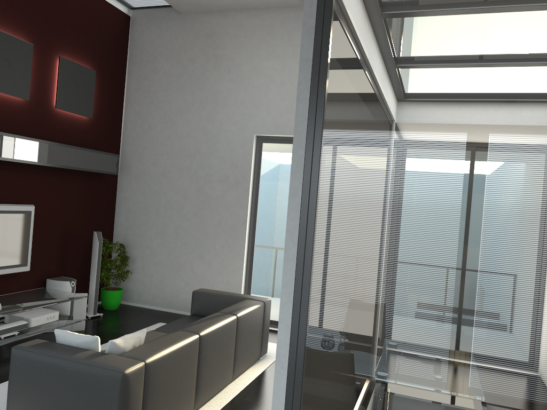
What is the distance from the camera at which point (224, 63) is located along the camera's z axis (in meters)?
6.91

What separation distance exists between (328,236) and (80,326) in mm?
5017

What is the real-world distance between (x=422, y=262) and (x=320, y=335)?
1.49ft

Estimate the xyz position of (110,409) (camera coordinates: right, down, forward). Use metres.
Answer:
(-0.99, 1.24, 2.87)

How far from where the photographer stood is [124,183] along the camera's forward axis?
24.4 ft

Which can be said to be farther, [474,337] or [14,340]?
[14,340]

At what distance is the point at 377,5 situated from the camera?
5.56ft

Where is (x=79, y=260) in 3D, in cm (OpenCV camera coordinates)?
(-279, 79, 680)

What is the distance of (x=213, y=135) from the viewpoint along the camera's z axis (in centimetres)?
694

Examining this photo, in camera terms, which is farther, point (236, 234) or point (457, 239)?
point (236, 234)

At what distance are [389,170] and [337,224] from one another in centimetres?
27

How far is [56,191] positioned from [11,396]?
3.66m

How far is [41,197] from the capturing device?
6.07 metres

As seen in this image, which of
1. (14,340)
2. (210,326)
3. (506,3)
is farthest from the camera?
(14,340)

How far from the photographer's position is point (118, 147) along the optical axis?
24.4 feet

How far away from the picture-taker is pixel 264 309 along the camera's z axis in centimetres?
524

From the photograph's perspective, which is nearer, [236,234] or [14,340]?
[14,340]

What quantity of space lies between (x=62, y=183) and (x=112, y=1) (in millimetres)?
2854

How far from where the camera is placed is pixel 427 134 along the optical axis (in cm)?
163

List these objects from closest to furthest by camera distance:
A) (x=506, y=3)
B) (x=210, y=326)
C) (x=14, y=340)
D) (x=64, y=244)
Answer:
1. (x=506, y=3)
2. (x=210, y=326)
3. (x=14, y=340)
4. (x=64, y=244)

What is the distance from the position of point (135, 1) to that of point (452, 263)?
22.8ft

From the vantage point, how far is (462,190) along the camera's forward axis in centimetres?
159

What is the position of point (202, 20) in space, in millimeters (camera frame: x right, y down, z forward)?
(-1052, -2750, 7038)
